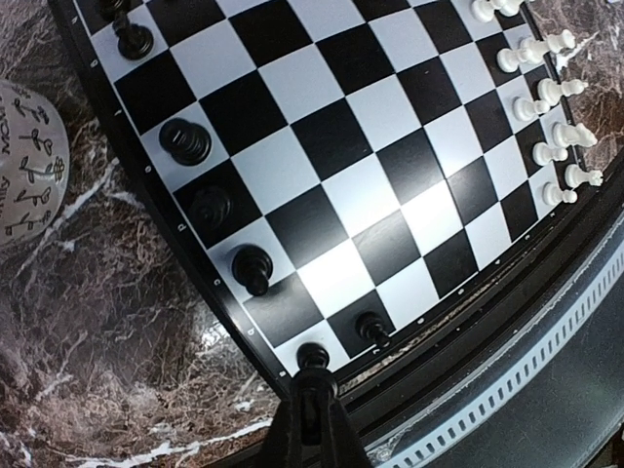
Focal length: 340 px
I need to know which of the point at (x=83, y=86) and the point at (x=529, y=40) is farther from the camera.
When the point at (x=83, y=86) and the point at (x=529, y=40) are compared by camera distance, the farther is the point at (x=529, y=40).
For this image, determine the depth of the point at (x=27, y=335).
From the lens, the point at (x=27, y=335) is about 6.2 inches away.
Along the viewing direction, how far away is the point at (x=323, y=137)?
Measured from the camera, the point at (x=323, y=137) is 6.1 inches away.
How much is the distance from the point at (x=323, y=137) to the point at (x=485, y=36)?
The distance separating the point at (x=323, y=137) and the point at (x=485, y=36) is roughly 5.1 inches.
